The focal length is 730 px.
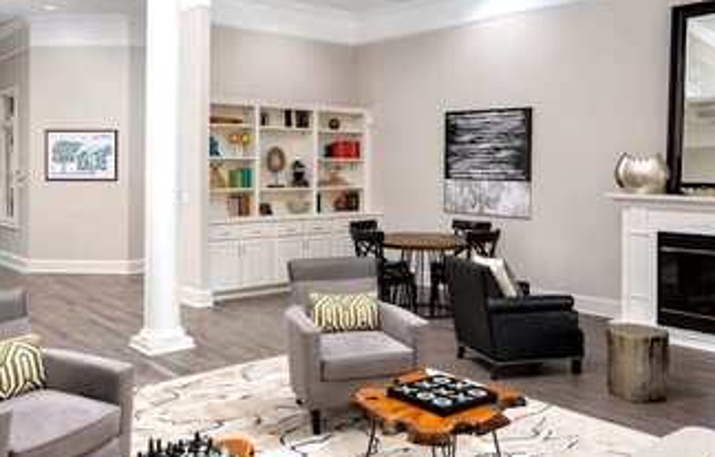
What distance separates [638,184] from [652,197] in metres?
0.22

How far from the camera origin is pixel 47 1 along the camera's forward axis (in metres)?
8.93

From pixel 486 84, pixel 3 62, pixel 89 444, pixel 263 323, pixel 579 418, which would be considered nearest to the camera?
pixel 89 444

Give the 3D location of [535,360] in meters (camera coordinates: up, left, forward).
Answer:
(-0.98, -1.30, 5.40)

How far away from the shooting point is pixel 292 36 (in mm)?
9499

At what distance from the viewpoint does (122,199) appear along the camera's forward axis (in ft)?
32.4

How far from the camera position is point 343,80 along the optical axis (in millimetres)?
10099

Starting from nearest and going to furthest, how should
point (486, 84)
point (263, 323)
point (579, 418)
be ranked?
point (579, 418) → point (263, 323) → point (486, 84)

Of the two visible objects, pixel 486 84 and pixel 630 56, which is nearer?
pixel 630 56

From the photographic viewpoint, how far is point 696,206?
21.2ft

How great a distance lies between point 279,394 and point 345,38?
21.3 ft

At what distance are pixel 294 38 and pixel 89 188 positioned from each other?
3480 mm

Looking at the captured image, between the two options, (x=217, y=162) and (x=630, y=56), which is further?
(x=217, y=162)

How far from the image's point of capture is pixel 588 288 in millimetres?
7657

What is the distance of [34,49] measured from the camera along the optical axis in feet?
32.1

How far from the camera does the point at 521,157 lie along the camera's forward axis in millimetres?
8243

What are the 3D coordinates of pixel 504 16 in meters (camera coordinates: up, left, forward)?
(2.39, -1.64, 8.36)

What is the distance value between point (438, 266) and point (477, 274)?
6.42ft

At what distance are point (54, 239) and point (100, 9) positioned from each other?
316 cm

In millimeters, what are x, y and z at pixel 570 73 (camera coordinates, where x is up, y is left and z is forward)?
(1615, -2217, 7770)

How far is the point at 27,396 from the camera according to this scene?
3193 mm

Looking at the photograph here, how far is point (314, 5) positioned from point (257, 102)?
1.72 m
